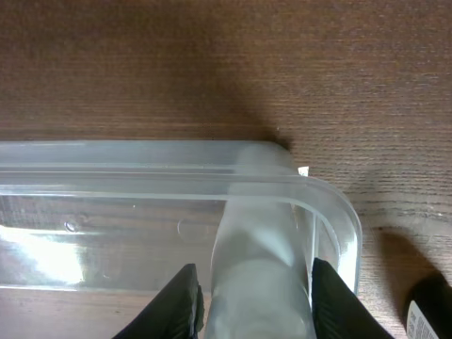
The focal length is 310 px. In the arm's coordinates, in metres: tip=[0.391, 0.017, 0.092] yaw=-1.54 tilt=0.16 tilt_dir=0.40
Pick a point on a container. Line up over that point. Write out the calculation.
Container: at (80, 217)
Spot straight below the gripper: (252, 179)
Offset right in the image ≈ -0.118 m
Offset up in the image ≈ -0.031 m
Image right, in the arm's axes = (cos(yaw), sin(yaw)) = (cos(-1.54), sin(-1.54)) = (0.031, -1.000)
Image up, in the arm's axes = (-sin(yaw), cos(yaw)) = (1.000, 0.031)
Move = offset right * image right + offset up * image up = -0.118 * (0.031, -1.000) + (-0.031) * (1.000, 0.031) = (-0.035, 0.117) m
New position = tip + move = (0.391, 0.017) + (-0.035, 0.117) = (0.356, 0.134) m
Length of the move = sqrt((-0.035)^2 + 0.117^2) = 0.122 m
Lined up already (within 0.02 m)? 0.122 >= 0.02, so no
